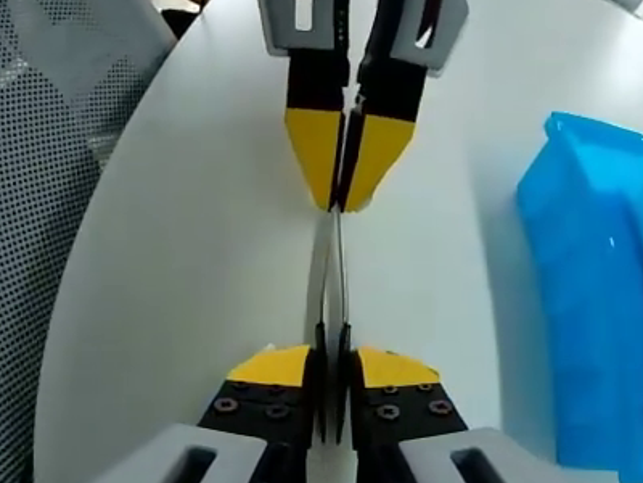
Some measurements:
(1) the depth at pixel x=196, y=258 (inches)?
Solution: Maybe 5.7 inches.
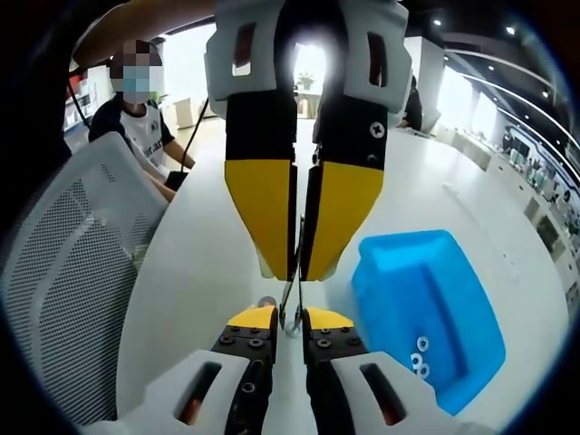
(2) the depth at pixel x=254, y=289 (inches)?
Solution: Maybe 6.6 inches.
